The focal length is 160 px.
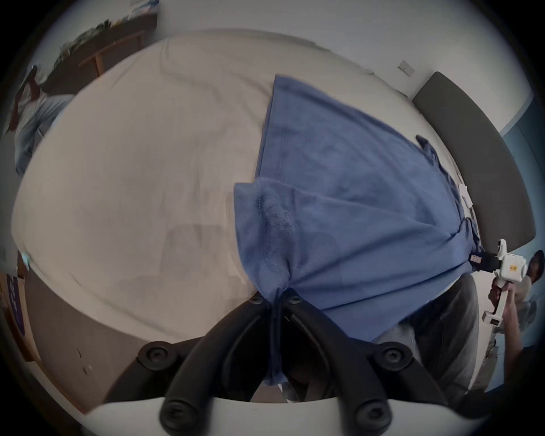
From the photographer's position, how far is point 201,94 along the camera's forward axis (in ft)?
0.58

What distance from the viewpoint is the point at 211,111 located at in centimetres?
17.6

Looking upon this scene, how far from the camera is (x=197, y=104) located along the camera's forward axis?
17.2 cm

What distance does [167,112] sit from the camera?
6.17 inches

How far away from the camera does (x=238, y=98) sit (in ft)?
0.63

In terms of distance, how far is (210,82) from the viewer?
0.19 m

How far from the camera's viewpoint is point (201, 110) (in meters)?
0.17

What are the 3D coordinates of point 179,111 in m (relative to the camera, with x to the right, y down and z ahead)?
(-0.126, -0.145, 0.162)

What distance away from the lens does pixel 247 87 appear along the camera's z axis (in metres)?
0.20

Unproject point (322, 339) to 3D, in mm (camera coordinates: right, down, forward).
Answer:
(21, 52, 55)

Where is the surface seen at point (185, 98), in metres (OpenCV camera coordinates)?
(-0.125, -0.172, 0.167)

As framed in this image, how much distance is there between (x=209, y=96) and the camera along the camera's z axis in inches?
7.03
